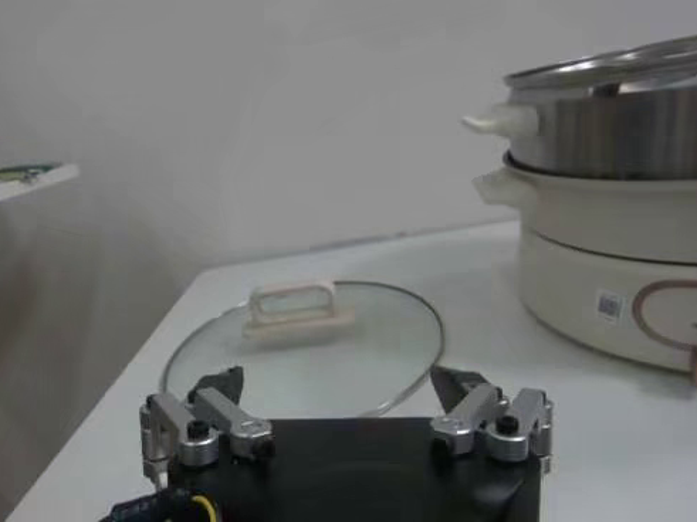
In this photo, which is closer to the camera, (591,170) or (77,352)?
(591,170)

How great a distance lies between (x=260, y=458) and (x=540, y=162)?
32.7 centimetres

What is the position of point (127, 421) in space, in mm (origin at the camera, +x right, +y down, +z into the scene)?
(-199, 145, 402)

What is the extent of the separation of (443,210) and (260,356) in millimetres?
401

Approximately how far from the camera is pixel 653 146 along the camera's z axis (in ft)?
0.998

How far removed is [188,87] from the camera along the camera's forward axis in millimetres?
679

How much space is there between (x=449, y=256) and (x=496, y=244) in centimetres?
6.9

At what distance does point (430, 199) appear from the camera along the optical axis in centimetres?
73.6

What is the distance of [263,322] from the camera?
0.476 meters

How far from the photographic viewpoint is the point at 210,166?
2.364ft

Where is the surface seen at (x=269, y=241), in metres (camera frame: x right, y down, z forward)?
(-0.132, -0.031, 0.762)

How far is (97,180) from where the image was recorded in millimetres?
728

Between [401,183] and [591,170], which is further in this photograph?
[401,183]

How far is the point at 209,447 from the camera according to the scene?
0.151 meters

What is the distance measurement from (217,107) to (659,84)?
565 mm

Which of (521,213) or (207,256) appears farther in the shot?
(207,256)

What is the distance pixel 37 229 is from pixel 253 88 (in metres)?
0.446

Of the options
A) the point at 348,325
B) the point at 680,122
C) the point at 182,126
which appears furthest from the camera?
the point at 182,126

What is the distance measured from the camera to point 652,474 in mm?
283

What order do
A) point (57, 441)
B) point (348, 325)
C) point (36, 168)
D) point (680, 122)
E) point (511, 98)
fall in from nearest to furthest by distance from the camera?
1. point (680, 122)
2. point (511, 98)
3. point (348, 325)
4. point (36, 168)
5. point (57, 441)

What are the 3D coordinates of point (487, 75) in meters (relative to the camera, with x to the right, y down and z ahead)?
(0.195, -0.261, 0.674)

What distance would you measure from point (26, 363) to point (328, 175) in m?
0.692

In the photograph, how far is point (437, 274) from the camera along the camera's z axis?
594 millimetres
